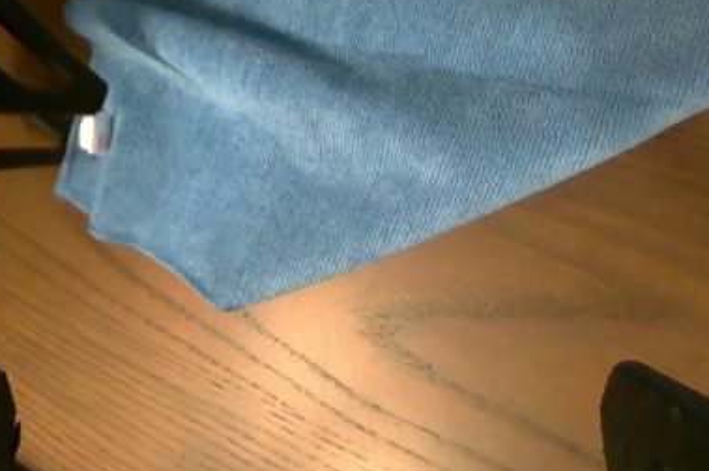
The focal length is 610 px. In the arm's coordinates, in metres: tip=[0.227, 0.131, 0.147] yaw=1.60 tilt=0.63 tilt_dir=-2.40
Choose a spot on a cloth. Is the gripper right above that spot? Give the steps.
Cloth: pixel (399, 30)
Where the gripper would land: (473, 289)
Gap right in the image ≈ -0.028 m
Gap up in the image ≈ 0.105 m
Image right, in the arm's axes = (cos(yaw), sin(yaw)) = (cos(1.60), sin(1.60)) = (-0.029, 1.000)
Image up, in the arm's axes = (-sin(yaw), cos(yaw)) = (-1.000, -0.029)
Move = gap right · image right + gap up · image up = -0.028 · (-0.029, 1.000) + 0.105 · (-1.000, -0.029) = (-0.104, -0.031) m
New position = tip + move = (0.227, 0.131) + (-0.104, -0.031) = (0.123, 0.100) m
Distance to move = √((-0.104)² + (-0.031)²) = 0.109 m
Lined up (within 0.02 m)? 0.109 ≥ 0.02, so no
